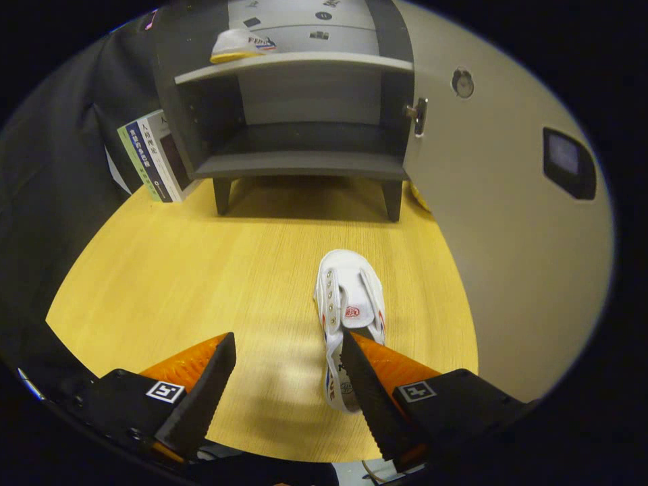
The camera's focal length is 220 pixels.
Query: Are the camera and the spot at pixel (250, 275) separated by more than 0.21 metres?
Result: yes
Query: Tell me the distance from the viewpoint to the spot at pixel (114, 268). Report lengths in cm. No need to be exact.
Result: ~31 centimetres
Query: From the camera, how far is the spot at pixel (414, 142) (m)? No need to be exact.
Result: ~0.25 metres
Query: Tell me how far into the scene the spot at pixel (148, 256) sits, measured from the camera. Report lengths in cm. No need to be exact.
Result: ~34 centimetres
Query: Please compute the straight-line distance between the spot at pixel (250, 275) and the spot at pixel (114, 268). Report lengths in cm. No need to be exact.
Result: ~33 centimetres
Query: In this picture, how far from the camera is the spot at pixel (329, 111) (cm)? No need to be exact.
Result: ~44 centimetres
